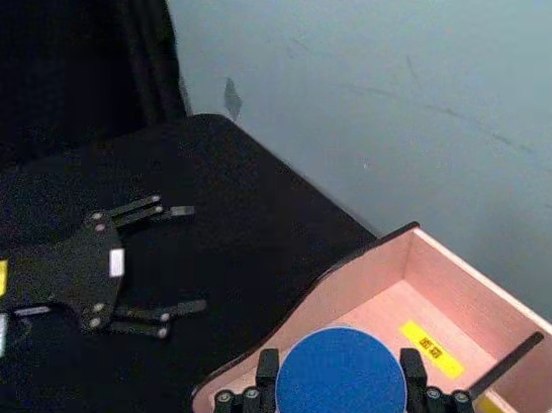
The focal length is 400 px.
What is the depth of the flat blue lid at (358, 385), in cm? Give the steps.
Real size ≈ 4.7 cm
Opposite edges: (276, 389), (405, 383)
Size in pixels = √((405 − 276)² + (389 − 383)²) = 129 px
Distance = focal length × real size ÷ size in pixels = 400 × 4.7 ÷ 129 = 14.6 cm
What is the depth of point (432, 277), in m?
0.292
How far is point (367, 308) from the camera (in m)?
0.303
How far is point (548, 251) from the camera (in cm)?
31.3
